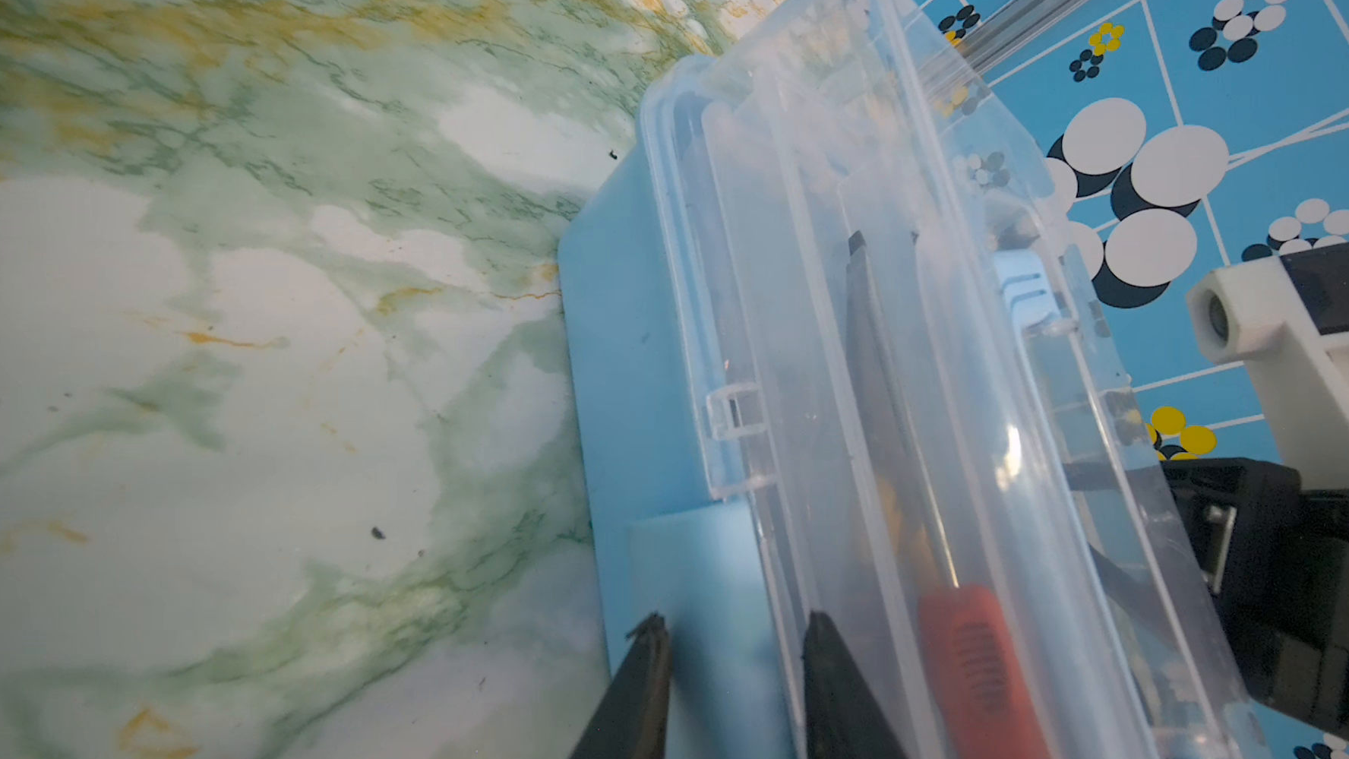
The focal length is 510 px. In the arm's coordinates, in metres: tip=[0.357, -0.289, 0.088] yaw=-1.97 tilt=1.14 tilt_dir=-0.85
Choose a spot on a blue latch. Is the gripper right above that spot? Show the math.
Blue latch: at (709, 558)
Going straight down, the gripper lands at: (730, 642)
Gap right in the image ≈ -0.007 m
Gap up in the image ≈ 0.013 m
Image right, in the arm's axes = (cos(yaw), sin(yaw)) = (cos(-1.97), sin(-1.97)) = (-0.389, -0.921)
Image up, in the arm's axes = (-sin(yaw), cos(yaw)) = (0.921, -0.389)
Move = gap right × image right + gap up × image up = -0.007 × (-0.389, -0.921) + 0.013 × (0.921, -0.389) = (0.015, 0.001) m
New position = tip + move = (0.357, -0.289) + (0.015, 0.001) = (0.372, -0.288) m
Distance to move = √(0.015² + 0.001²) = 0.015 m
Lined up (within 0.02 m)? 0.015 < 0.02, so yes
